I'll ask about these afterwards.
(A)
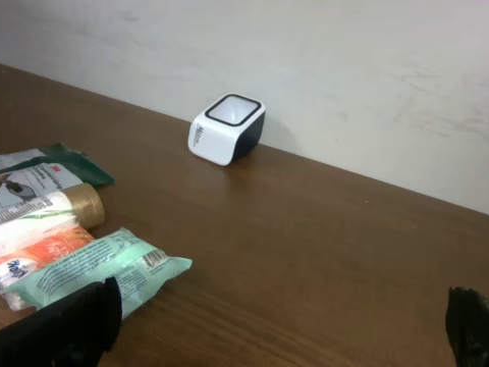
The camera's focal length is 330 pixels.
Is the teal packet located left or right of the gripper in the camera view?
Left

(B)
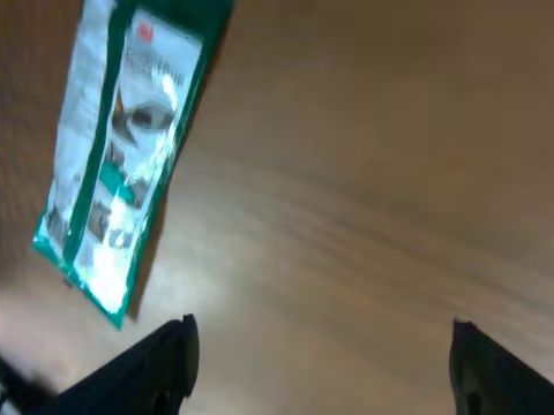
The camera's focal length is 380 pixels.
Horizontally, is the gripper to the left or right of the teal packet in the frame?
Right

